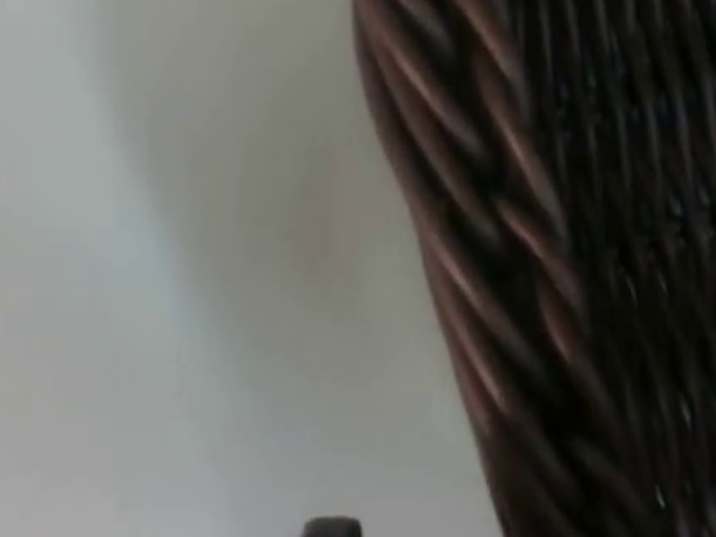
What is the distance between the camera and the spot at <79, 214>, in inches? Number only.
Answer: 6.9
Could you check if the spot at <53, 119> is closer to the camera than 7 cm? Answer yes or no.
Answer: no
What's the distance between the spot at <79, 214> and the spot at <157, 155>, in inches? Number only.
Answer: 0.6
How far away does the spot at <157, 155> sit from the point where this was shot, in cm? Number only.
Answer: 17.9
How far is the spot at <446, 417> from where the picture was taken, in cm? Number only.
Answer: 18.4
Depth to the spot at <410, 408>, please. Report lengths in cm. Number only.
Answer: 18.3
